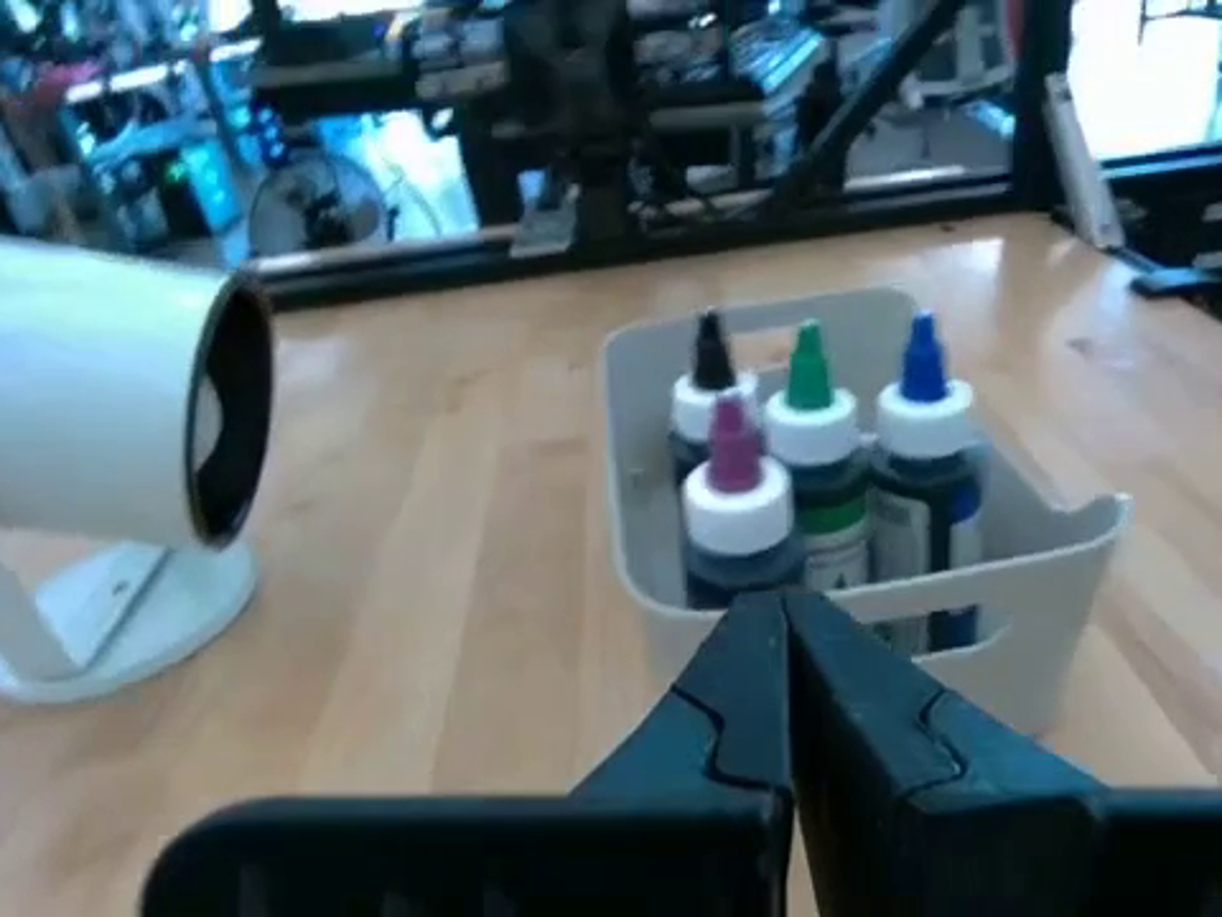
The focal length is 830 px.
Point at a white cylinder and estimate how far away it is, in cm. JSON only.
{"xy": [57, 347], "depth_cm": 26.5}
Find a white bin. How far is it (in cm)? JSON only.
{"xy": [1024, 620], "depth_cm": 22.6}
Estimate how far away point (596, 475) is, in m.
0.418
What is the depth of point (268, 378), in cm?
36.6
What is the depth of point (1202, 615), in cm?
29.2
